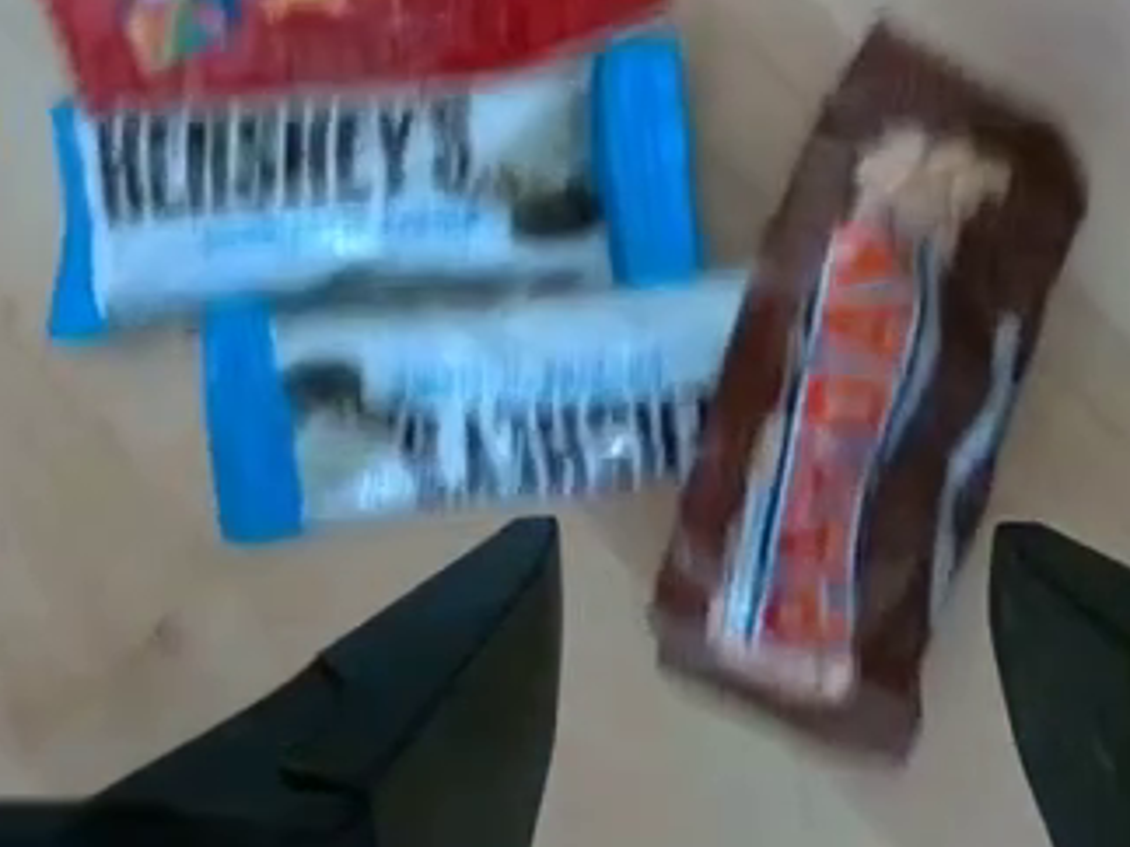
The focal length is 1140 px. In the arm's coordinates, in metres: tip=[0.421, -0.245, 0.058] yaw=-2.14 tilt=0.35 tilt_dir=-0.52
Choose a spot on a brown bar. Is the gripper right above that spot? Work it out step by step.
Brown bar: pixel (869, 383)
Going straight down, the gripper lands at: (762, 517)
Gap right in the picture ≈ 0.014 m
Gap up in the picture ≈ 0.017 m
Picture right, in the arm's axes = (cos(yaw), sin(yaw)) = (cos(-2.14), sin(-2.14)) = (-0.539, -0.842)
Picture up, in the arm's axes = (-sin(yaw), cos(yaw)) = (0.842, -0.539)
Move = gap right · picture right + gap up · picture up = 0.014 · (-0.539, -0.842) + 0.017 · (0.842, -0.539) = (0.007, -0.021) m
Target = tip + move = (0.421, -0.245) + (0.007, -0.021) = (0.428, -0.266) m
Distance to move = √(0.007² + (-0.021)²) = 0.022 m
Lined up (within 0.02 m)? 0.022 ≥ 0.02, so no
